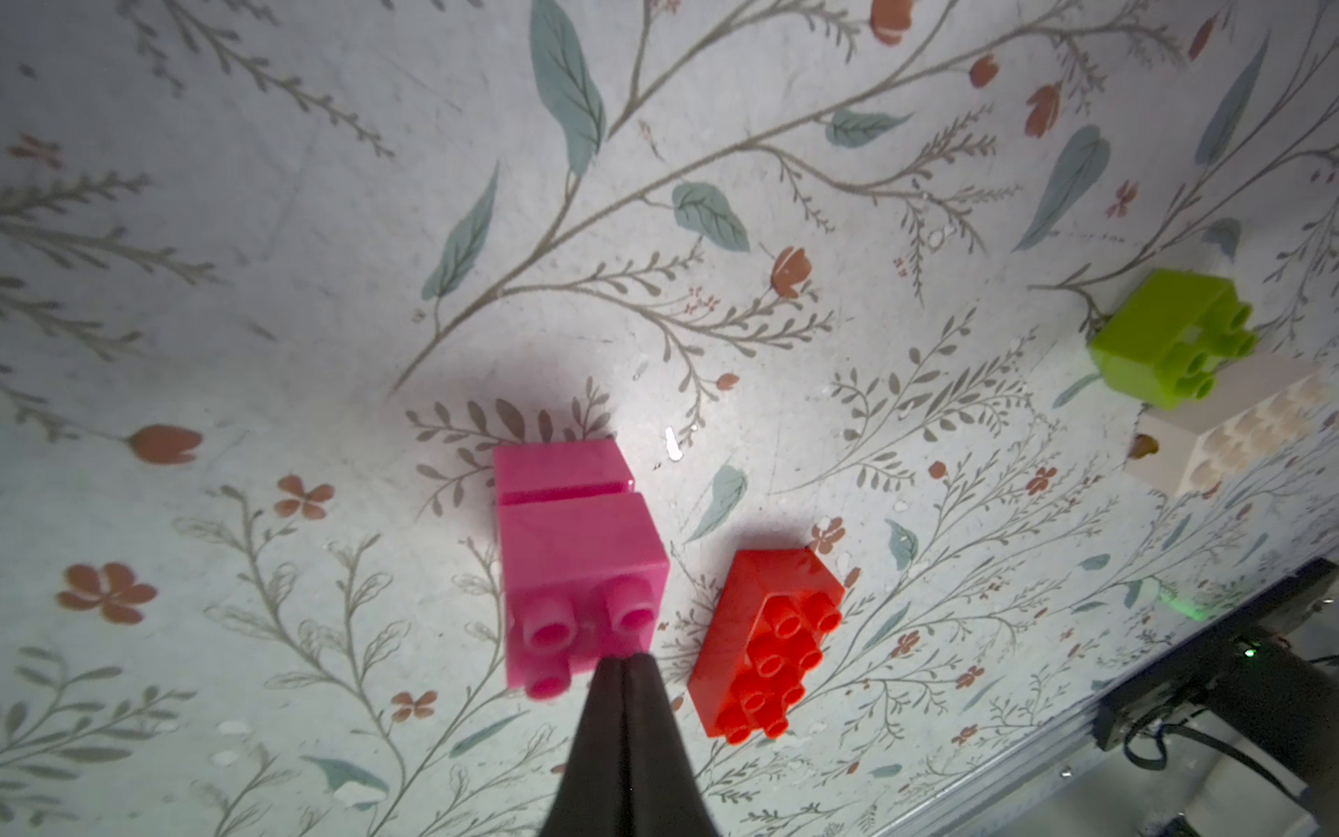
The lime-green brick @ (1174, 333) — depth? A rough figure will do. 151 mm
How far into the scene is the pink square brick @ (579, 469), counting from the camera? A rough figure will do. 110 mm
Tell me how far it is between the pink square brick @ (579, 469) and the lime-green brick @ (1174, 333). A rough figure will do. 195 mm
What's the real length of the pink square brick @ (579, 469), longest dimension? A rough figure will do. 30 mm
